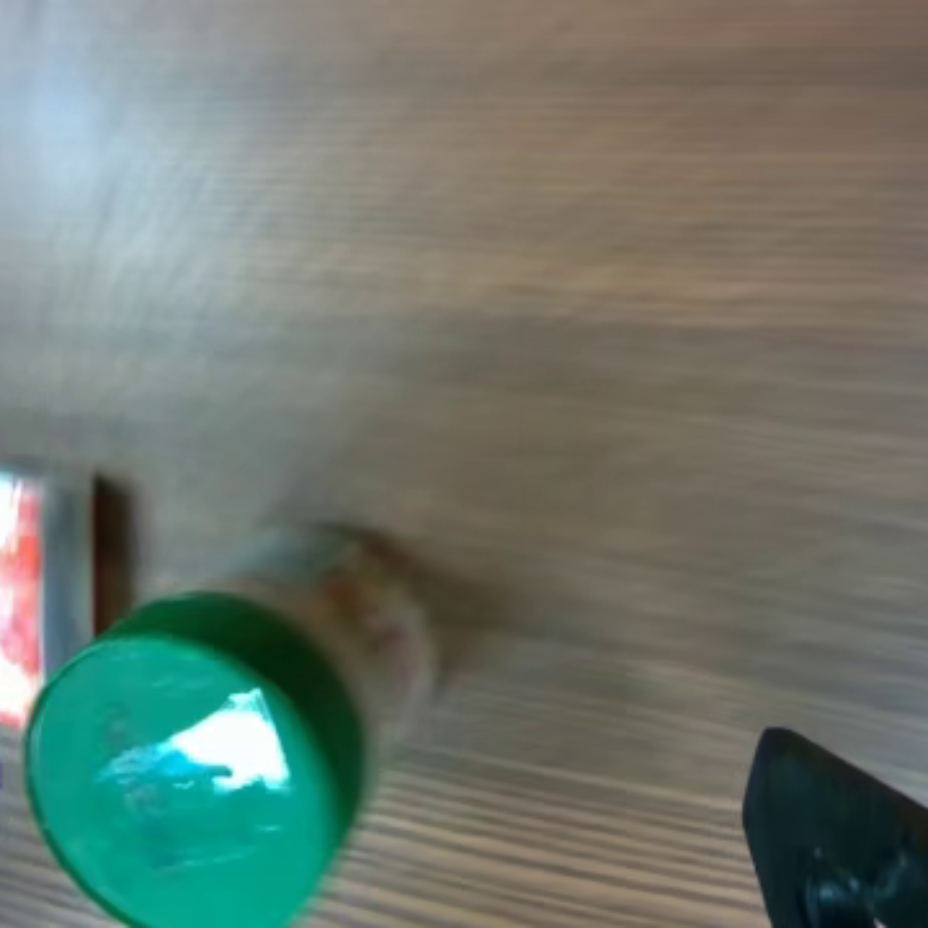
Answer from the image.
Question: Which side would I find the green lid on relative to my fingers, left or right?
Answer: Left

Question: how far ahead of the gripper tips is the green lid along its axis
Answer: 4.5 cm

